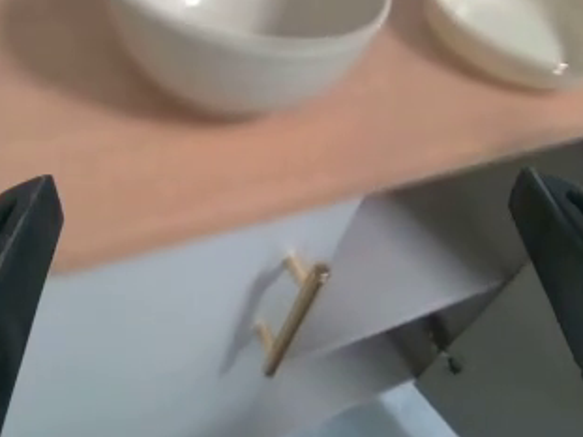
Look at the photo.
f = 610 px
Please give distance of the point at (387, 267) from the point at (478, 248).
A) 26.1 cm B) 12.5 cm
B
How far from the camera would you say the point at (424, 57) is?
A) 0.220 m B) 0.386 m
B
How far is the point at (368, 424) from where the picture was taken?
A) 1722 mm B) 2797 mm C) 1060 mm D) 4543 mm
C
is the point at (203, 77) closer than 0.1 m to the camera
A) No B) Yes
A
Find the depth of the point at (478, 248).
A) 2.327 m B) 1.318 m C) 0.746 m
C
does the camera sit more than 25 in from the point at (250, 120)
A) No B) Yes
A
